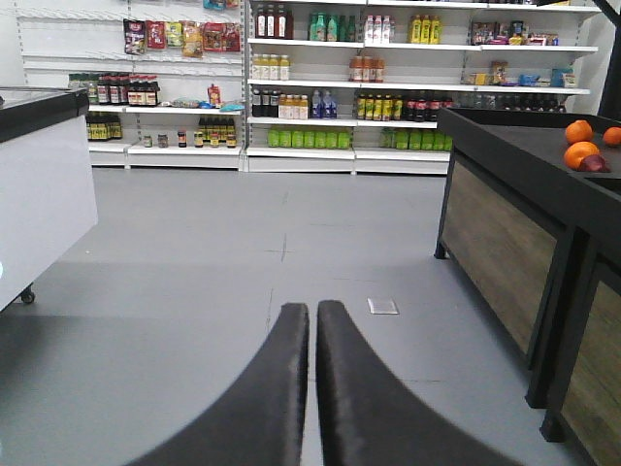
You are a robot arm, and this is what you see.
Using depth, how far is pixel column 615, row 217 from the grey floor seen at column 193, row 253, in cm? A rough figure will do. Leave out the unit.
192
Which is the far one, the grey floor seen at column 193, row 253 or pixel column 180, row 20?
pixel column 180, row 20
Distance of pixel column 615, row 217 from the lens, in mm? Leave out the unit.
1015
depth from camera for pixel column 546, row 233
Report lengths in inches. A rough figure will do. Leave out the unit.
56
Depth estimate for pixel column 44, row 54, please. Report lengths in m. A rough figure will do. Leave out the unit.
4.09
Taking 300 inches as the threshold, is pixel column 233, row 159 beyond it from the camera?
No
